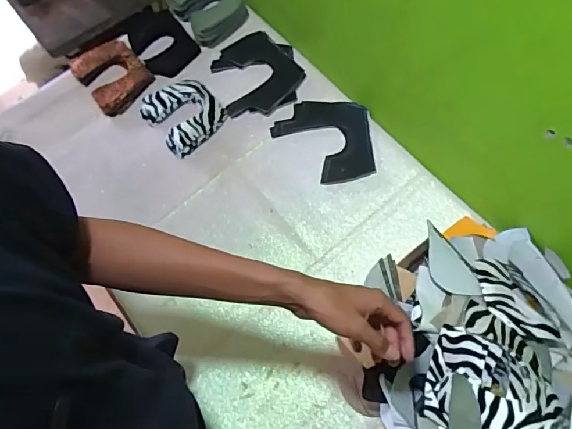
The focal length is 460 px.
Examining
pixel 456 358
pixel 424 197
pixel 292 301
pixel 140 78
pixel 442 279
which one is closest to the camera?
pixel 292 301

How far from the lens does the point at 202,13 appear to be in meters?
0.993

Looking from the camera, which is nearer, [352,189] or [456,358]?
[456,358]

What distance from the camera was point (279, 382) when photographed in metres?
0.742

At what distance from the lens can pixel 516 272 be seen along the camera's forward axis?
71.0 centimetres

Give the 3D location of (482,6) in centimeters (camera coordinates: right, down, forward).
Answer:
(25.6, -27.1, 59.7)

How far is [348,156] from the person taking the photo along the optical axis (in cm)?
88.8

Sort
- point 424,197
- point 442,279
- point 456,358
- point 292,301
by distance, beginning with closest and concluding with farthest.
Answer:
1. point 292,301
2. point 456,358
3. point 442,279
4. point 424,197

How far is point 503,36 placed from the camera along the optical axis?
1.950ft

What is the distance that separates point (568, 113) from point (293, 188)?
46.3 centimetres

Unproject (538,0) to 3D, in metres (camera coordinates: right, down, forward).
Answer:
(0.289, -0.245, 0.525)

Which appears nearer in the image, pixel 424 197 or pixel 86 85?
pixel 424 197

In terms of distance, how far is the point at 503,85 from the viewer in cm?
63.0

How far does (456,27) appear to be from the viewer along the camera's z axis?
0.656 metres

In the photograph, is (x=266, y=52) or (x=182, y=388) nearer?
(x=182, y=388)

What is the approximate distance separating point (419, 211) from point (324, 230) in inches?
7.09

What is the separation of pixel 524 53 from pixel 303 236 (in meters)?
0.445

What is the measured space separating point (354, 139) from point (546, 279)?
41.5cm

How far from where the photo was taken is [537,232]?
0.742m

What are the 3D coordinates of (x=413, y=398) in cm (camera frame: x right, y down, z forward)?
(17.4, 25.1, 62.5)

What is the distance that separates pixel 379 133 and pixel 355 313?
0.528 metres

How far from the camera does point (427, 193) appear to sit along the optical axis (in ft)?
2.829

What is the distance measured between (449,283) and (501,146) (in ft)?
0.717
